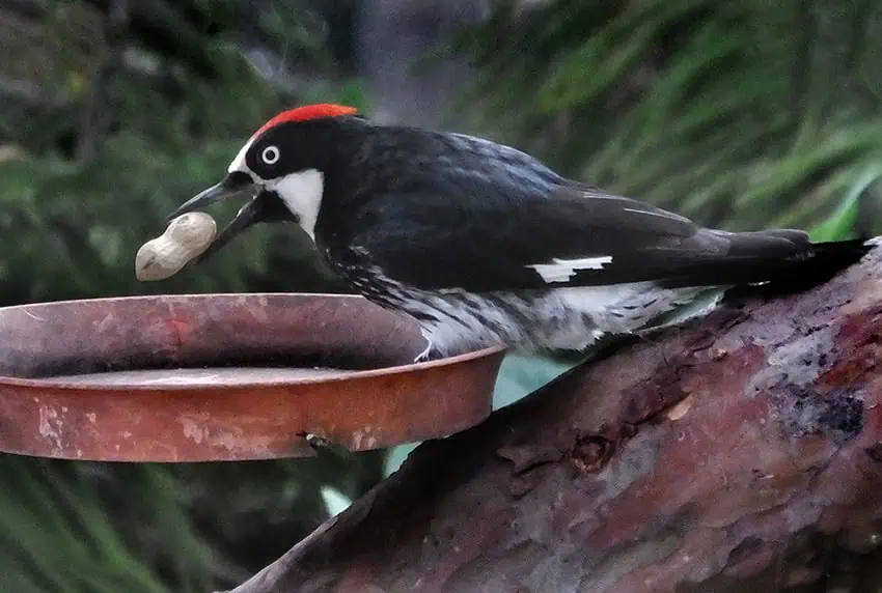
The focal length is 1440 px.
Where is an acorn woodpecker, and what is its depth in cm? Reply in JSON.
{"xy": [491, 233], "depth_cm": 42.7}
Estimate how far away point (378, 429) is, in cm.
37.9
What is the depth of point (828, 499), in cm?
38.9
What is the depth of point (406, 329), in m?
0.49
